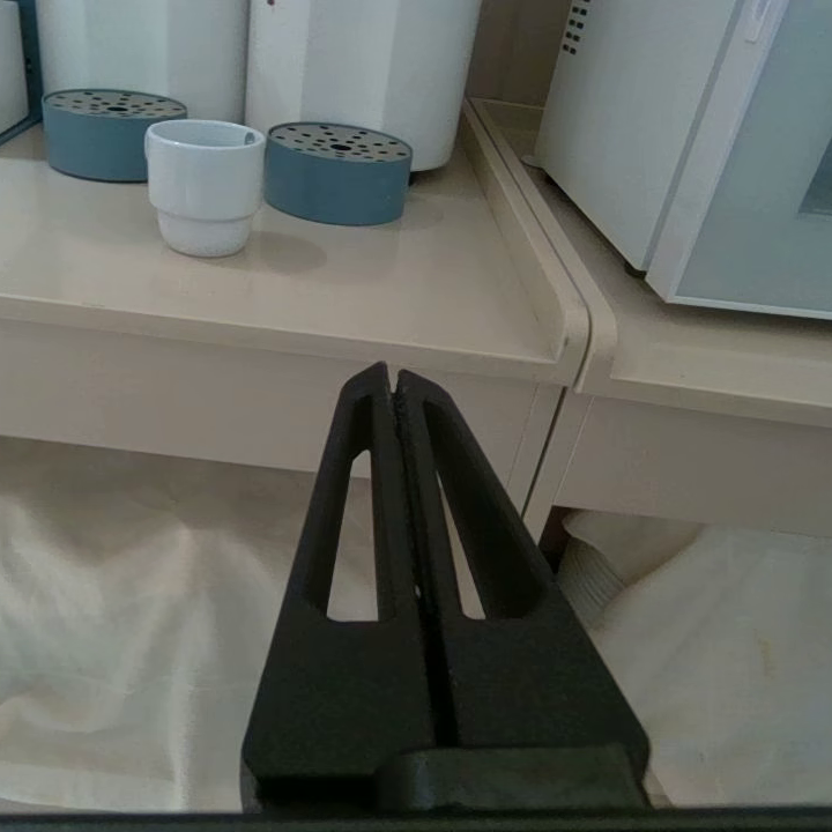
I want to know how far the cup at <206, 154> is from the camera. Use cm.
Roughly 45.7 cm.
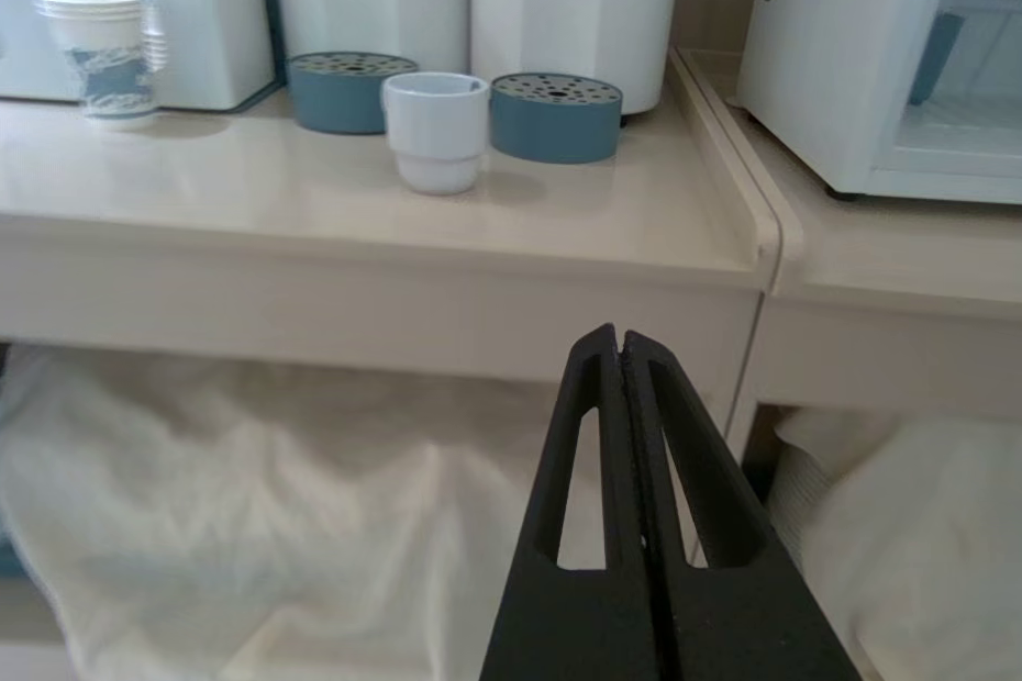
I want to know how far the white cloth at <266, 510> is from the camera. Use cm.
Roughly 73.6 cm.
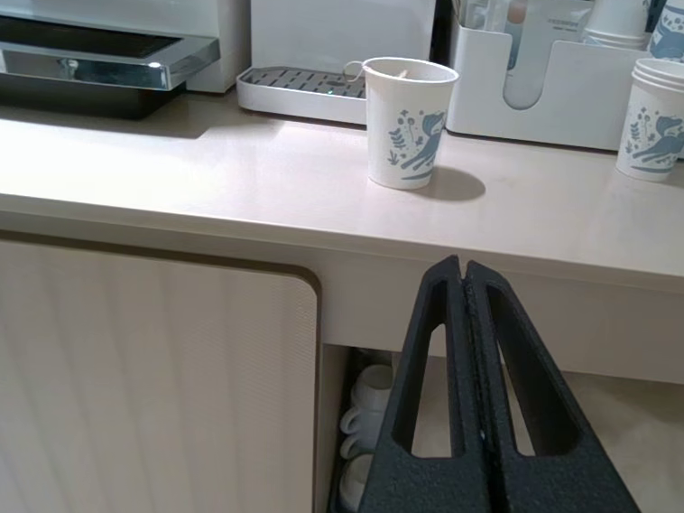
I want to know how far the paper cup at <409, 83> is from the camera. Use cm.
Roughly 42.8 cm.
